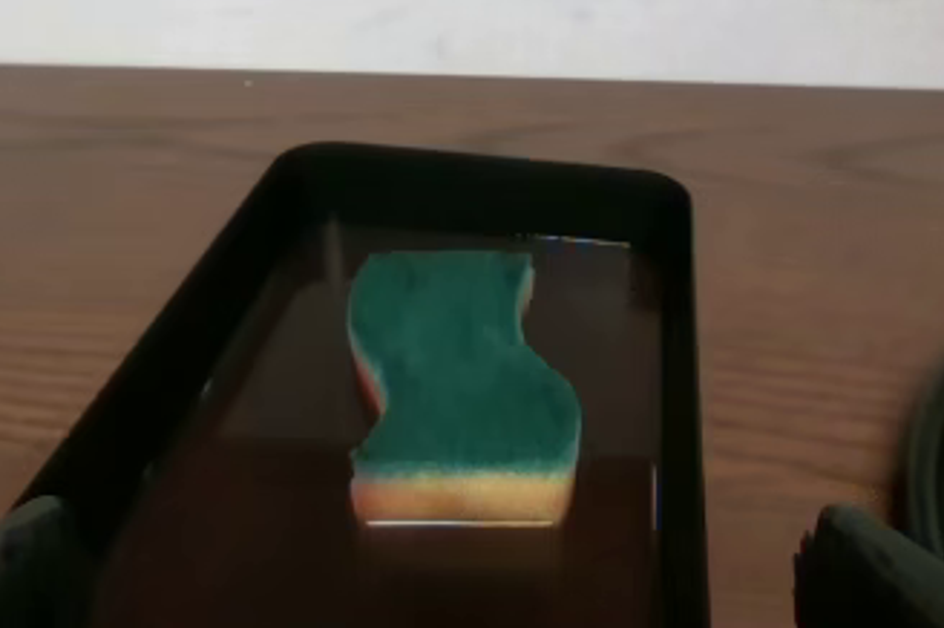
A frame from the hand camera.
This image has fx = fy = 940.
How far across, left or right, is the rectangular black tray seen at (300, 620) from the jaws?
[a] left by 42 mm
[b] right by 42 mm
a

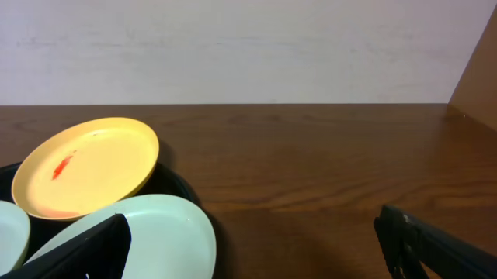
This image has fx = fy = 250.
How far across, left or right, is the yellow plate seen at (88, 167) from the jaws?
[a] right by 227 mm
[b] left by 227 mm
b

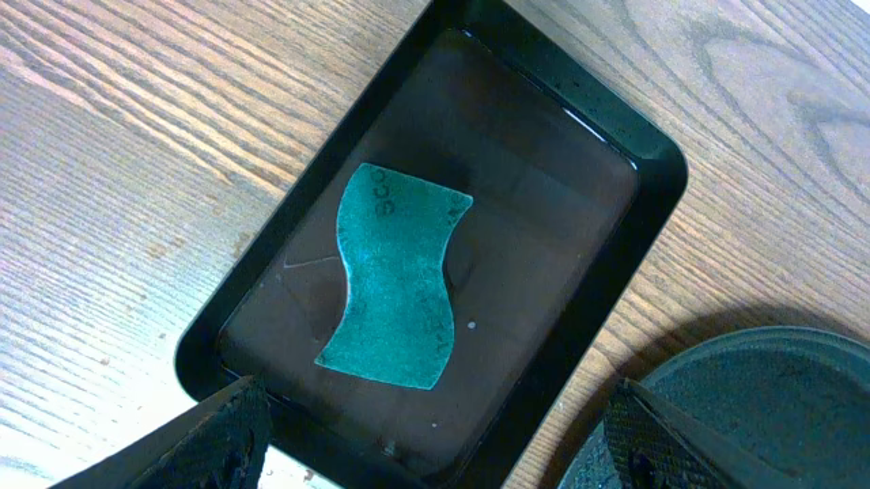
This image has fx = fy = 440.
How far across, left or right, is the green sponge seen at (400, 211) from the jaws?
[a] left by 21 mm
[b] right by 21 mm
a

